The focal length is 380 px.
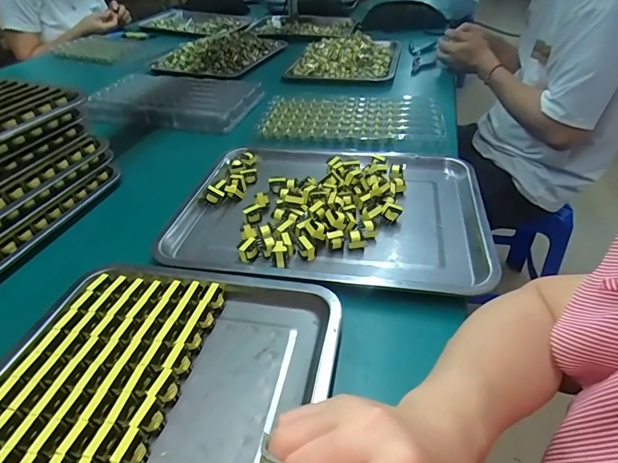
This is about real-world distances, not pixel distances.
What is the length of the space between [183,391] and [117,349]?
0.074m

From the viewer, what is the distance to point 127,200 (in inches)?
30.85

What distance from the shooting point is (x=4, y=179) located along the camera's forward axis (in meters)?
0.466

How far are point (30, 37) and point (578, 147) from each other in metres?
1.632

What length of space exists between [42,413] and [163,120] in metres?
0.589

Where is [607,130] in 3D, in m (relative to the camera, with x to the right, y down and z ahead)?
(0.631, -0.215, 0.813)

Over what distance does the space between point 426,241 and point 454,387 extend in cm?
23.6

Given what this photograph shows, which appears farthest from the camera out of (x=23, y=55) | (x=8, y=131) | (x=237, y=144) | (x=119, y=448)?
(x=23, y=55)

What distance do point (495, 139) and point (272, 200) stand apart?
703mm

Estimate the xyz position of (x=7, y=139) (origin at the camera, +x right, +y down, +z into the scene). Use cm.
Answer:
(-35.5, -10.8, 45.2)

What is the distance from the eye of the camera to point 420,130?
67.9 cm

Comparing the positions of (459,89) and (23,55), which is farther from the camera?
(23,55)

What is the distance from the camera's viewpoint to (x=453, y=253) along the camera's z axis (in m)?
0.440

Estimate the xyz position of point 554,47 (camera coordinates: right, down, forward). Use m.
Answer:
(0.502, -0.377, 0.785)

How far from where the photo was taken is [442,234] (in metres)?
0.470

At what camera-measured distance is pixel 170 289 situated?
396 mm

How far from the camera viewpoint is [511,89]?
0.881 meters

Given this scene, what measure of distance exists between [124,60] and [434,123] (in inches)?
36.83

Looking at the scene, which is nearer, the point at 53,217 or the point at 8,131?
the point at 8,131

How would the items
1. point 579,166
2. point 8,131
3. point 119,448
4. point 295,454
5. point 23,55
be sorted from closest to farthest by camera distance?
1. point 295,454
2. point 119,448
3. point 8,131
4. point 579,166
5. point 23,55

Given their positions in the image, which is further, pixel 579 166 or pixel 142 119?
pixel 579 166

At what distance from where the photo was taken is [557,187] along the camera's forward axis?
91.5cm

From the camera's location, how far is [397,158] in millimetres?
596
